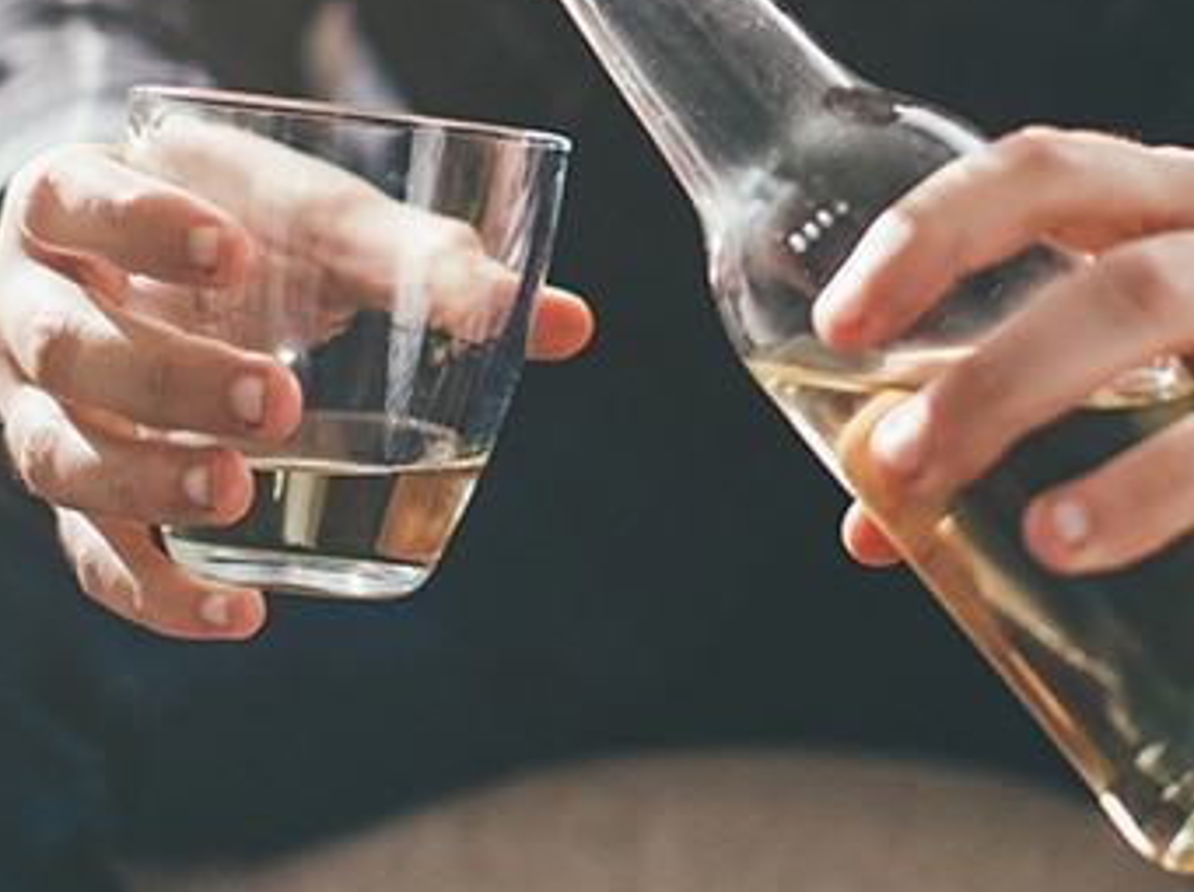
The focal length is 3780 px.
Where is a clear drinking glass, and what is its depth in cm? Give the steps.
Position in the image: (358, 320)
Edges: (355, 110), (362, 596)
Size in the image = sqrt((362 - 355)^2 + (596 - 110)^2) = 486 px
Actual size ≈ 9.0 cm
Distance = focal length * actual size / size in the image = 3780 * 9.0 / 486 = 70.0 cm
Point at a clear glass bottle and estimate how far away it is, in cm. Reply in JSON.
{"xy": [786, 225], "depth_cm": 70.3}
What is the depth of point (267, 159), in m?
0.688
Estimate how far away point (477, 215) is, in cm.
69.7
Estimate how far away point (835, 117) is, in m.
0.706
